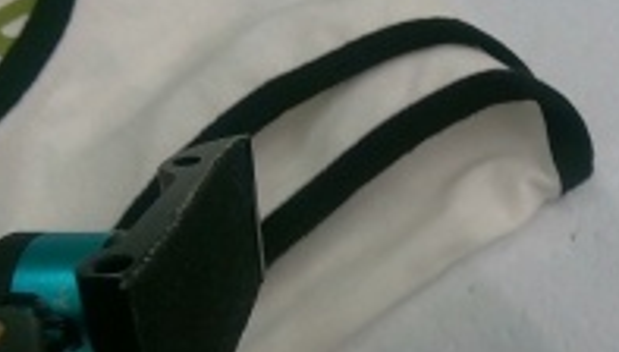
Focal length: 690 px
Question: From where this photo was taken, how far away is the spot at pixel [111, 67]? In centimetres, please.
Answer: about 17.6 centimetres

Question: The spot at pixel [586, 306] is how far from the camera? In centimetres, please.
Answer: about 14.1 centimetres

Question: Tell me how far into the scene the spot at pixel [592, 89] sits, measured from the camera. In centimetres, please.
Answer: about 17.1 centimetres

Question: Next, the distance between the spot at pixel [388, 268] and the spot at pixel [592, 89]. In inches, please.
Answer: about 3.0 inches

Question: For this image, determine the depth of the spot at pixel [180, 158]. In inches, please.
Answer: about 3.8 inches

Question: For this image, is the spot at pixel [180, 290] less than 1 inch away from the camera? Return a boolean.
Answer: false

